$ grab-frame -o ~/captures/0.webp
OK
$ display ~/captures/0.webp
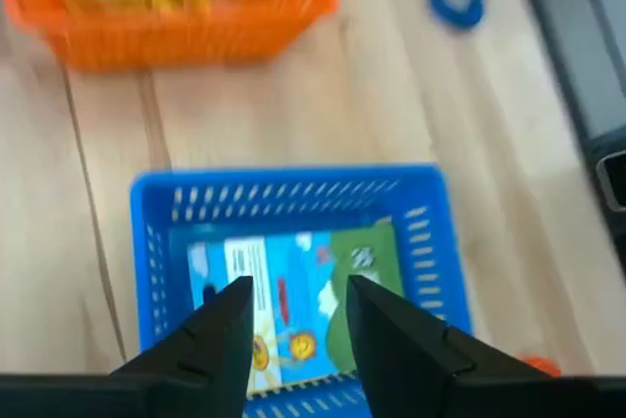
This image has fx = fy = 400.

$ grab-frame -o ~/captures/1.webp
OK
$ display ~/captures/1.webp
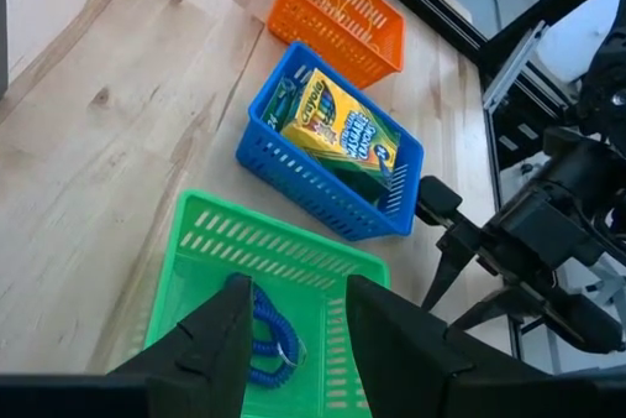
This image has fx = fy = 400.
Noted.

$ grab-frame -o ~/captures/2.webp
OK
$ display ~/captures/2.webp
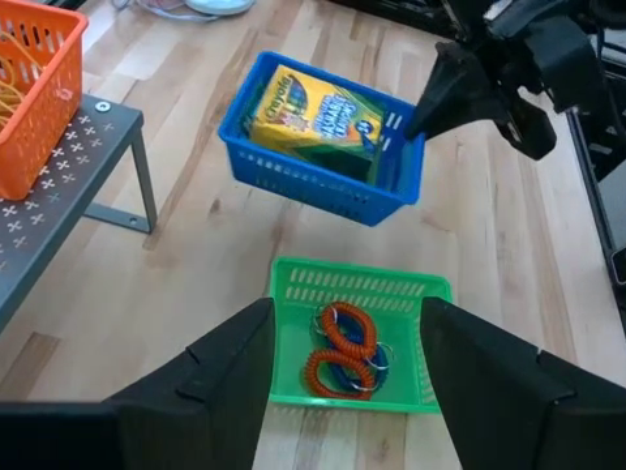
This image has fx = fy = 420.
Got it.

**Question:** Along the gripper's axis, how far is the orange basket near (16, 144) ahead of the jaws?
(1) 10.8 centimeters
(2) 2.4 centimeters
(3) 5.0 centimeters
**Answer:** 1

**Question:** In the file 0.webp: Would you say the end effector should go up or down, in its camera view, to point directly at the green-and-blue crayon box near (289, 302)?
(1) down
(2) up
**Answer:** 1

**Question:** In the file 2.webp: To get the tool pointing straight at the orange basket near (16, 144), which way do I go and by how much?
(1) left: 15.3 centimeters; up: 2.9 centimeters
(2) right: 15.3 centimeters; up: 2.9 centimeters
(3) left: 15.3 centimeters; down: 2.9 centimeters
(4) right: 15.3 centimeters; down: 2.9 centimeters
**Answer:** 1

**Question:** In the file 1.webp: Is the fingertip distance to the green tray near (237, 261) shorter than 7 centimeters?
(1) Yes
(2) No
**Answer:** 2

